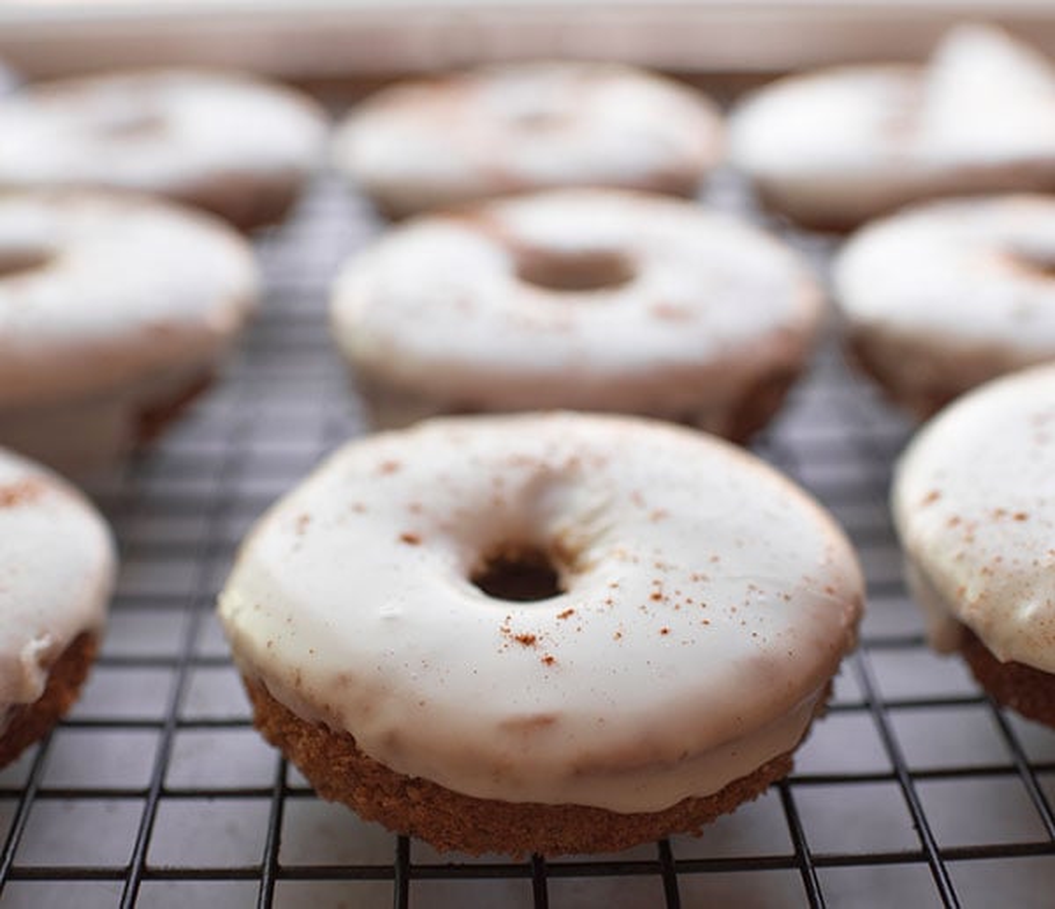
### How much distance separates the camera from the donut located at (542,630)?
26.4 centimeters

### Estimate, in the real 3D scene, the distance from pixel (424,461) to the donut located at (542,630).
4.5 centimeters

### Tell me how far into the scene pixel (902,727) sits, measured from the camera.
31.5 centimeters

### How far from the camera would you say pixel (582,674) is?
25.8 centimeters

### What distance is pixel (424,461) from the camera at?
30.1 centimeters

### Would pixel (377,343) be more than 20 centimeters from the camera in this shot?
Yes

